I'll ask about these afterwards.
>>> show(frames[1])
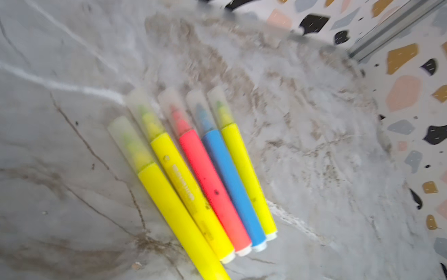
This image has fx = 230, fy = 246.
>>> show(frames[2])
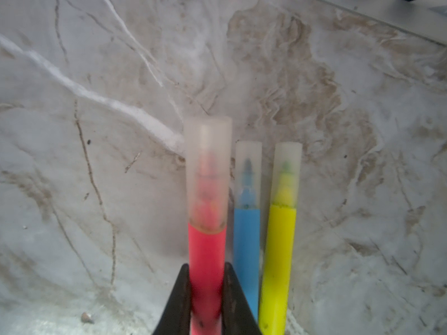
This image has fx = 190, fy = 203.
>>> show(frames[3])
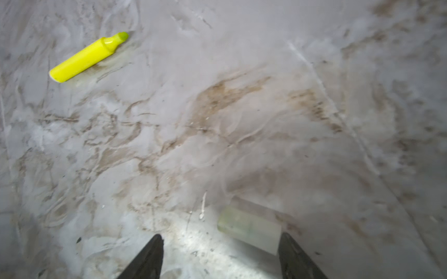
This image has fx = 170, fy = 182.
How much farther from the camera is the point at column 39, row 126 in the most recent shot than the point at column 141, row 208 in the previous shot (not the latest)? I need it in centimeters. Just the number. 12.4
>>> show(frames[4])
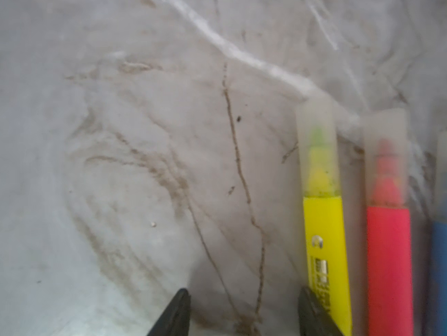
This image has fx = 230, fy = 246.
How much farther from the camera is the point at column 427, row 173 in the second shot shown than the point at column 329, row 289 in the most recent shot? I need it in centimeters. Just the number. 6.4
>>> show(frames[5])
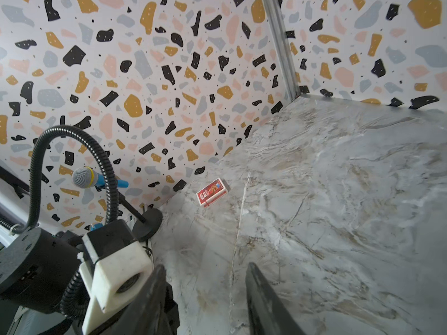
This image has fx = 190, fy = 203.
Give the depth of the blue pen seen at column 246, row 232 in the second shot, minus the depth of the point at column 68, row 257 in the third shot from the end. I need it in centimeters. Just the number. -7.3
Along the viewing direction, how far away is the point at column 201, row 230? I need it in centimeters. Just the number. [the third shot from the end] 12.3
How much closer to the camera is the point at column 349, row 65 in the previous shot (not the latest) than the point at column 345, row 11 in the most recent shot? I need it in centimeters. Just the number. 39.2
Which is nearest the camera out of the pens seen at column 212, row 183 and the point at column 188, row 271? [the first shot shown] point at column 188, row 271
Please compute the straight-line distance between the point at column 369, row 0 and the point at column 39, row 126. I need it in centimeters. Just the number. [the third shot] 35.7
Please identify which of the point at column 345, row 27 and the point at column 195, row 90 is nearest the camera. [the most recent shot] point at column 345, row 27
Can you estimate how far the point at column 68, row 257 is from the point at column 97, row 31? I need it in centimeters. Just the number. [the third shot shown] 23.4
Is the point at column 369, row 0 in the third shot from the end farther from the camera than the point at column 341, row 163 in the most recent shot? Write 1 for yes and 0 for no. 0
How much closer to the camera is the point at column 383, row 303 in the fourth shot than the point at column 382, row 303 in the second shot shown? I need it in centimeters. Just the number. 5.6
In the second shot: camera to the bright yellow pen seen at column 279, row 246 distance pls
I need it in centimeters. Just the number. 11.0
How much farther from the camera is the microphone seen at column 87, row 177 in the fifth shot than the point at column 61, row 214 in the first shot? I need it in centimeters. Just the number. 32.1
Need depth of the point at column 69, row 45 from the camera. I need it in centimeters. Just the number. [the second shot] 10.0
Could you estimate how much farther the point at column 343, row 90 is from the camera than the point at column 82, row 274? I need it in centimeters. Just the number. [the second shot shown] 3.3
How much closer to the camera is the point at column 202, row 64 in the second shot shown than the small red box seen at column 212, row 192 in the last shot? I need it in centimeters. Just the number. 44.7
